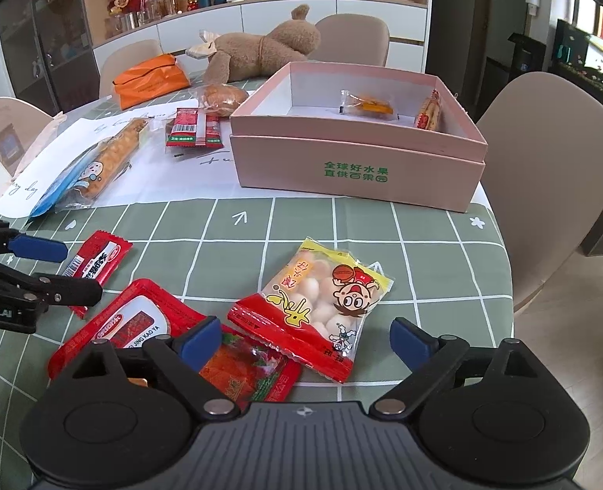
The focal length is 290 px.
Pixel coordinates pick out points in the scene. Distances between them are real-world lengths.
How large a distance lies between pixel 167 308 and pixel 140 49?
4.347ft

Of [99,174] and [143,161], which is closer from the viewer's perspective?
[99,174]

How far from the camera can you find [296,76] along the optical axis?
33.0 centimetres

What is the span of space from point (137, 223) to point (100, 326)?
0.10 meters

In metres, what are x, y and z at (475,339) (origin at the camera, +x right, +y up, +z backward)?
(0.103, -0.055, -0.142)

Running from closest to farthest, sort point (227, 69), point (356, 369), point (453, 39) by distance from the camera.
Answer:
point (356, 369) < point (227, 69) < point (453, 39)

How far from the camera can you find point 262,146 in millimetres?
210

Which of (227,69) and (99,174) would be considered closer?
(99,174)

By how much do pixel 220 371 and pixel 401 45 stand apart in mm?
1404

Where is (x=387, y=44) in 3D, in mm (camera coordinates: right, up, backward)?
(246, 579, -666)

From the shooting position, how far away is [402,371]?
0.14 m

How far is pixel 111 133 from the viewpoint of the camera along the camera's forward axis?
0.38 meters

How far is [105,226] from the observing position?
0.736 ft

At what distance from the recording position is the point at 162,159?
0.29 metres

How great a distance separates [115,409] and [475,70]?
10.551ft

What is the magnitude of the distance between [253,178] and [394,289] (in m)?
0.14

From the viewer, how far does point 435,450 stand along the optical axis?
0.04 meters

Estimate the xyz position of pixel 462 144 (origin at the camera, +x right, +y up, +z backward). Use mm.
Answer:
(113, 72, -173)

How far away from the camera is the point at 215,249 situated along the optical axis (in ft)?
0.65

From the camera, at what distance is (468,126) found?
0.648 ft

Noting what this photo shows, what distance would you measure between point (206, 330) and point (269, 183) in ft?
0.52

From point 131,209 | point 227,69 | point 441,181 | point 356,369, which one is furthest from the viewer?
point 227,69

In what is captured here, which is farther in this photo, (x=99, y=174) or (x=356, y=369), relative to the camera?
(x=99, y=174)
